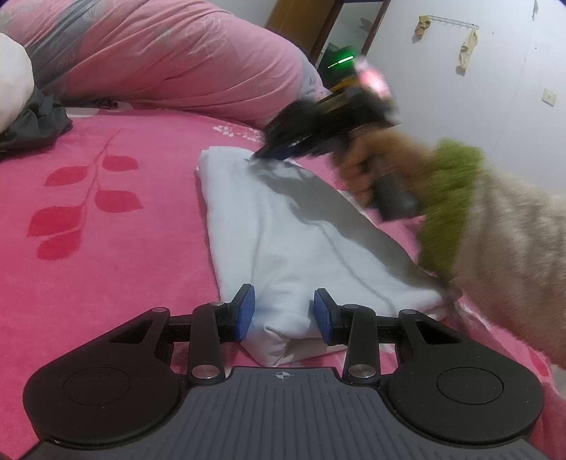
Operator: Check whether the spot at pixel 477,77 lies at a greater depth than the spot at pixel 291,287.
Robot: Yes
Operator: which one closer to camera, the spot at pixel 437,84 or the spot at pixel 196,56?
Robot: spot at pixel 196,56
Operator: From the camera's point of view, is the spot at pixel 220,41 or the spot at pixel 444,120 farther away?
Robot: spot at pixel 444,120
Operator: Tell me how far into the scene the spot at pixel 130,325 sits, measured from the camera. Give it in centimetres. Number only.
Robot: 7.8
